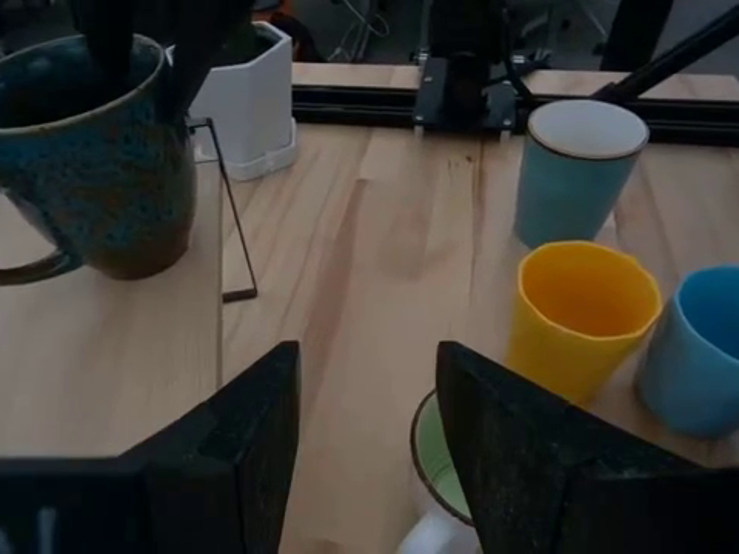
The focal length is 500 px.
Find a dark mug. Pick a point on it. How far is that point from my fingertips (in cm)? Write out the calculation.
Where the fingertips would meet: pixel (377, 369), depth ≈ 11.0 cm
Dark mug: pixel (83, 154), depth ≈ 21.3 cm
Ahead = object depth − fingertip depth = 21.3 − 11.0 = 10.3 cm
Right of the fingertips ≈ -11.6 cm
Down from the fingertips ≈ -7.4 cm
Distance = √(ahead² + right² + down²) = √(10.3² + (-11.6)² + (-7.4)²) = 17.2 cm
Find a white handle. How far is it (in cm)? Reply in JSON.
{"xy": [436, 525], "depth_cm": 23.9}
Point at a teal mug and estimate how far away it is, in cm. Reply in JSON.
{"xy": [585, 133], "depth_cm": 42.0}
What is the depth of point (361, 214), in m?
0.545
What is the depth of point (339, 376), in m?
0.406
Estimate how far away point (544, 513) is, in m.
0.065
